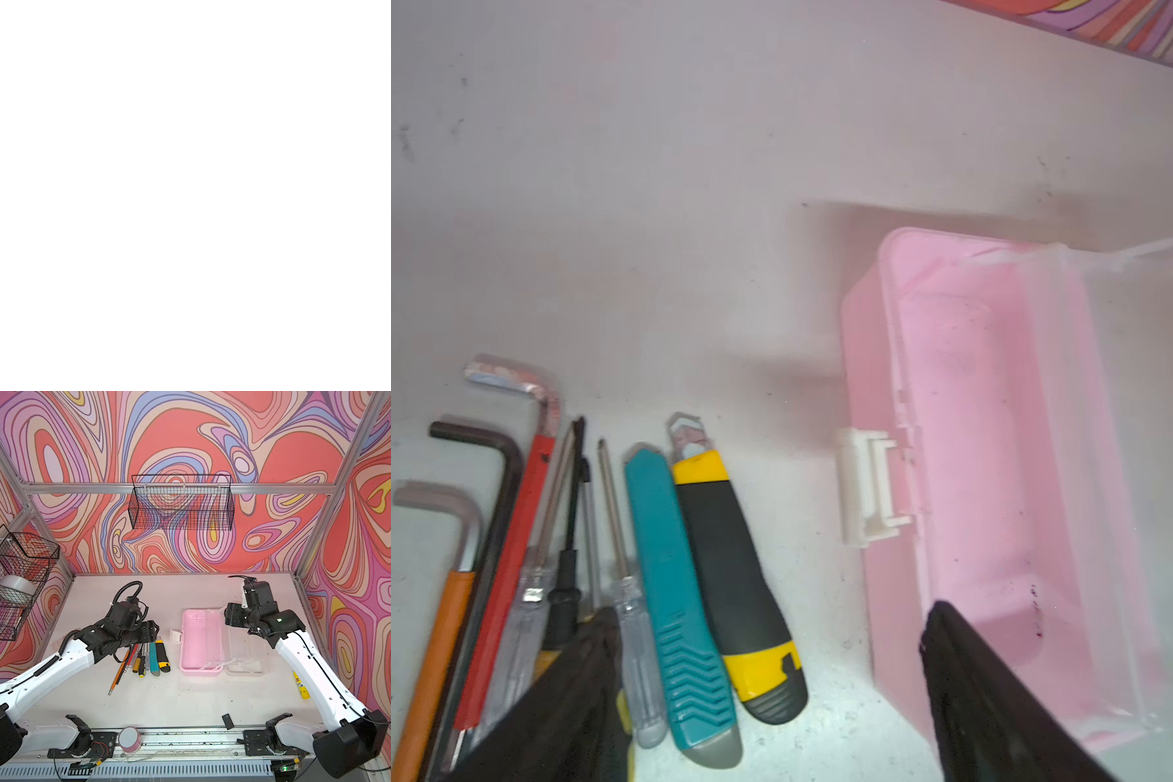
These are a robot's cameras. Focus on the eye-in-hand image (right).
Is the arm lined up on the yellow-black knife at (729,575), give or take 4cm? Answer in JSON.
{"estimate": false}
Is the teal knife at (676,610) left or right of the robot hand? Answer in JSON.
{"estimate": "left"}
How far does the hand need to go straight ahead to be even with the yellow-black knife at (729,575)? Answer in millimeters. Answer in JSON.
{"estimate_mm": 111}
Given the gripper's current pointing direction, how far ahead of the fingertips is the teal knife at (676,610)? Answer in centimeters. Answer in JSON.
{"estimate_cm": 9.7}
